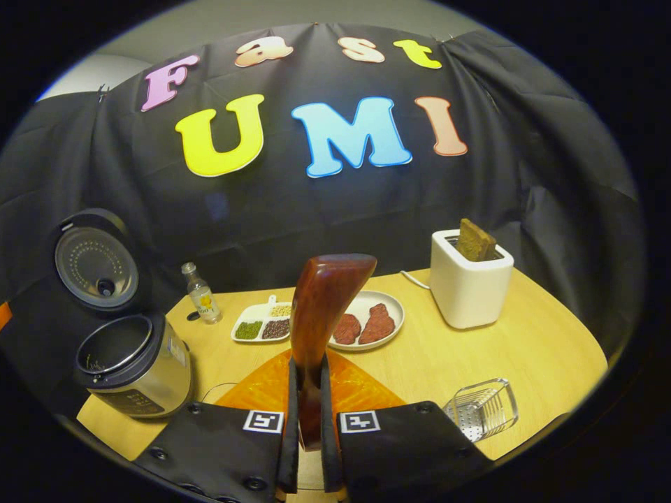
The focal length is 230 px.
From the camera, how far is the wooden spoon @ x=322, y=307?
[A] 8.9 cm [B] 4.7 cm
A
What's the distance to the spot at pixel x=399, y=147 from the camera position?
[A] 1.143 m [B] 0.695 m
B
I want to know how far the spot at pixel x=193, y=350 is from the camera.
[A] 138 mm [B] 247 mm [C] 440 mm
C
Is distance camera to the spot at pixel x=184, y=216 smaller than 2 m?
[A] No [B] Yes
B
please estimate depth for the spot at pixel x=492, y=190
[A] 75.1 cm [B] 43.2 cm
A
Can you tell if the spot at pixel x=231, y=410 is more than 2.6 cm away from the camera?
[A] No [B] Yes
B
